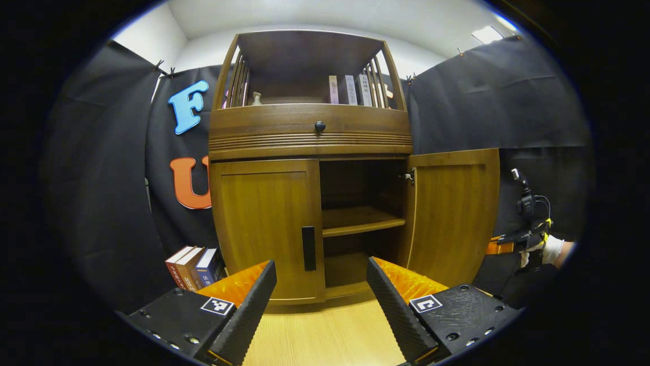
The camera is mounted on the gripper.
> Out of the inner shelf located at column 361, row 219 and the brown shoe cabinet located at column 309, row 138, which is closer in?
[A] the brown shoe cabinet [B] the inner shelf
A
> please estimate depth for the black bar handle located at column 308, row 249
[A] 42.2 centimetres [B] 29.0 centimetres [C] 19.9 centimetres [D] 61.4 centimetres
A
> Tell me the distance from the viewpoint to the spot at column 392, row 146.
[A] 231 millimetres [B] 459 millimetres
B
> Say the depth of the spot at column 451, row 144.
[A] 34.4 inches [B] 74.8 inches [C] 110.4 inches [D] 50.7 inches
A
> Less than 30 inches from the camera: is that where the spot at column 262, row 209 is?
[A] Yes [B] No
A
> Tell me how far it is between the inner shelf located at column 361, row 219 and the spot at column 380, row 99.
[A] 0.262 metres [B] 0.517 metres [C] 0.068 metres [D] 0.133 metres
B
